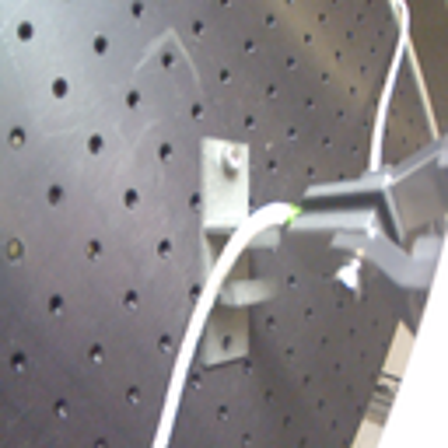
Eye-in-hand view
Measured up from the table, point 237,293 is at 0.027 metres.
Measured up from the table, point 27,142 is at 0.000 metres.
